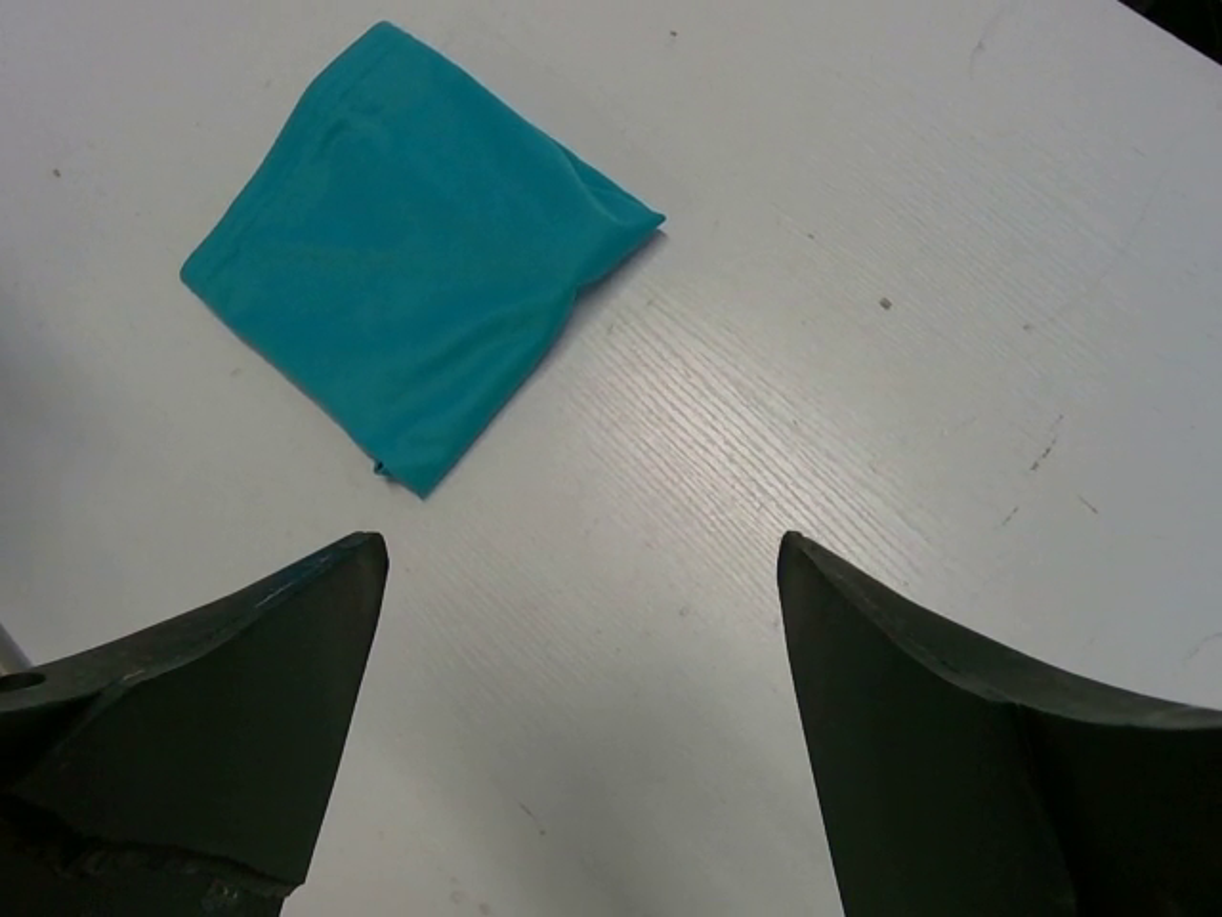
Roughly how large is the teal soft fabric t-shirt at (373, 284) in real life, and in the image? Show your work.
Physical span ≈ 19.3 cm
Endpoints: (292, 379), (517, 117)
Apparent span = √((517 - 292)² + (379 - 117)²) = 345 px
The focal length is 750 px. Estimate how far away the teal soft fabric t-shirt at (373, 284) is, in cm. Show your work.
Distance = focal length × physical span / apparent span = 750 × 19.3 / 345 = 42.0 cm
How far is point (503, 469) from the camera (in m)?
0.414
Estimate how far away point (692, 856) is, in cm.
36.8
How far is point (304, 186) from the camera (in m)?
0.417
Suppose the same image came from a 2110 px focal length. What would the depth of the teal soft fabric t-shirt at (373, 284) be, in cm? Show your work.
Distance = focal length × physical span / apparent span = 2110 × 19.3 / 345 = 118.0 cm
